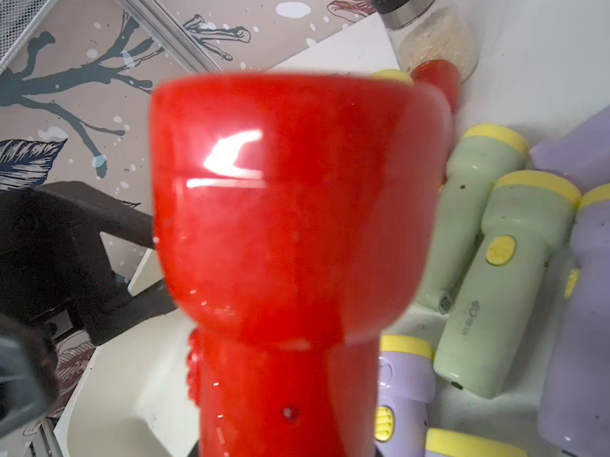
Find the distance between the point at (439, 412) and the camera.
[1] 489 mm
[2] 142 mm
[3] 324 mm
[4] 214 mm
[4] 214 mm
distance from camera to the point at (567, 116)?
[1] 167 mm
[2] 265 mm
[2] 265 mm
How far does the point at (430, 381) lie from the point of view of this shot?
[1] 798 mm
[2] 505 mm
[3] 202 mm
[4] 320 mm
[3] 202 mm
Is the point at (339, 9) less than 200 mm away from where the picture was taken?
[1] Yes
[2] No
[2] No
